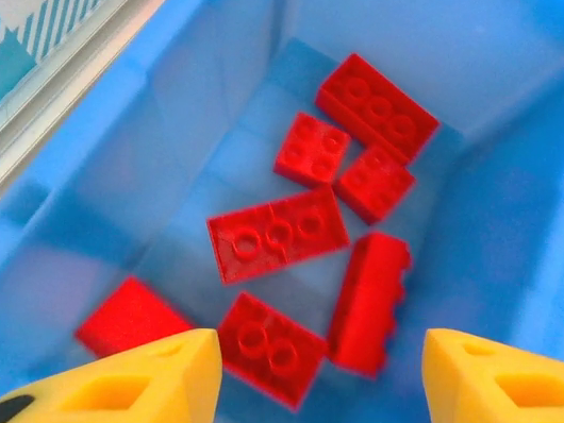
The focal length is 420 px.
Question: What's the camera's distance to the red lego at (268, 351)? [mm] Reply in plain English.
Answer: Roughly 184 mm from the viewpoint.

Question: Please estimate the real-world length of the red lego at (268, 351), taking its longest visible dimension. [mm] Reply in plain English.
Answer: It comes to about 47 mm.

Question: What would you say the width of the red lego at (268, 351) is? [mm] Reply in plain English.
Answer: That'd be about 32 mm.

